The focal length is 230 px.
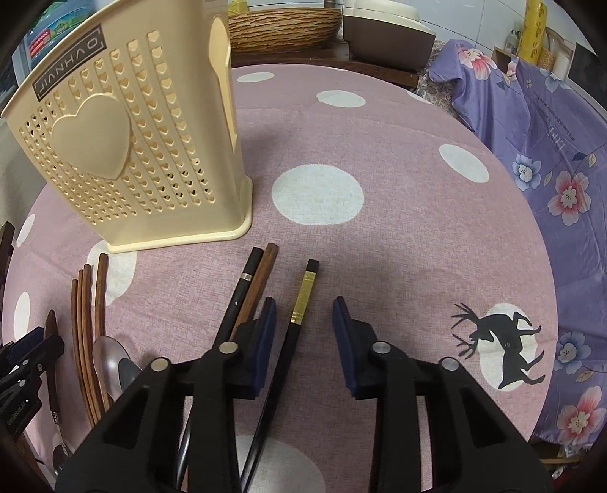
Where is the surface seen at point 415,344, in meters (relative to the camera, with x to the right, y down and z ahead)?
(0.069, 0.062, 0.124)

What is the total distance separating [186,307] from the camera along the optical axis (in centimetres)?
13.8

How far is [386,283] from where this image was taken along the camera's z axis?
0.147 meters

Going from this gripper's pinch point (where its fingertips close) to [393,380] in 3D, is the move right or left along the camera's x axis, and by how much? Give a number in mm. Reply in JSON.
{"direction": "right", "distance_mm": 27}

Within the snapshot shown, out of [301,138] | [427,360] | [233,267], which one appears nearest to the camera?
[427,360]

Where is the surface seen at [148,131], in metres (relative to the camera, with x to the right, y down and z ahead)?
(-0.072, -0.053, 0.081)

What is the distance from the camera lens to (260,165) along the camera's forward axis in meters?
0.208

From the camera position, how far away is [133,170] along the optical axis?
98 millimetres

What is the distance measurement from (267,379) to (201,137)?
0.132 m

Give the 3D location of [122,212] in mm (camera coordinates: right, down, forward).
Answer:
(-126, -23, 125)

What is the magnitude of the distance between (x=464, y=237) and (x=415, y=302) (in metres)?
0.081

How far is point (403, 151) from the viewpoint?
22.2cm

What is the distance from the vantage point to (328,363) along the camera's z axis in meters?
0.121

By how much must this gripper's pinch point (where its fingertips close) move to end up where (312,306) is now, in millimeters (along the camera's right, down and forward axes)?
(4, 1, 10)

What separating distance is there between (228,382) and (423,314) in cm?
12.4

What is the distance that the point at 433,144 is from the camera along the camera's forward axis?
0.235 meters

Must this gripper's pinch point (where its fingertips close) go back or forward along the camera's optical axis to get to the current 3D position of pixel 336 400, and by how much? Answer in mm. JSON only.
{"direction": "back", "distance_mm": 20}

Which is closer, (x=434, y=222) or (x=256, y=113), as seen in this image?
(x=434, y=222)

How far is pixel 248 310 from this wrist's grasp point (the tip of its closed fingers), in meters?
0.034

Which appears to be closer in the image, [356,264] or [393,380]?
[393,380]

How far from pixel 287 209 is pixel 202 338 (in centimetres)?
11.3

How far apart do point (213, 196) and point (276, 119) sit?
0.587ft

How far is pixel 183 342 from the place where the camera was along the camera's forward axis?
0.126 meters

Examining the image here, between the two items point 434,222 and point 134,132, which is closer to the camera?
point 134,132

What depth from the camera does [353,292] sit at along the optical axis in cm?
14.4

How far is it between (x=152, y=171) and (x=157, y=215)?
40 mm

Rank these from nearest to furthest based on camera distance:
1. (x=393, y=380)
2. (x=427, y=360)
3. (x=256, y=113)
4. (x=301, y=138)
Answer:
(x=393, y=380), (x=427, y=360), (x=301, y=138), (x=256, y=113)
